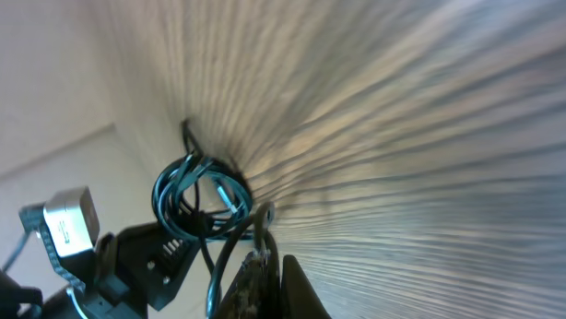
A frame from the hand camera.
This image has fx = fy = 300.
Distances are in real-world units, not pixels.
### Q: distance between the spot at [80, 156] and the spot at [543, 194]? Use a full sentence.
As the crow flies, the spot at [80, 156] to the spot at [543, 194] is 100.5cm.

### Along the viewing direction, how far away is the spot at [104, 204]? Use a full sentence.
The distance between the lens and the spot at [104, 204] is 87.7cm.

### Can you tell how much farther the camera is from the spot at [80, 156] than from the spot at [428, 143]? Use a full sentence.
The extra depth of the spot at [80, 156] over the spot at [428, 143] is 74.6cm.

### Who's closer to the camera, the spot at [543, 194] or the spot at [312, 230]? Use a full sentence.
In the comparison between the spot at [543, 194] and the spot at [312, 230], the closer to the camera is the spot at [543, 194].

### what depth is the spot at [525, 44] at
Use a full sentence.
The camera's distance to the spot at [525, 44] comes out to 6.6cm.

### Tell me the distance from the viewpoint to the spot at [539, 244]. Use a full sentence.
In this image, the depth of the spot at [539, 244] is roughly 9.0cm.

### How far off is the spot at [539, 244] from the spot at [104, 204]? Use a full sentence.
Measured point to point, the spot at [104, 204] and the spot at [539, 244] are 100.1cm apart.

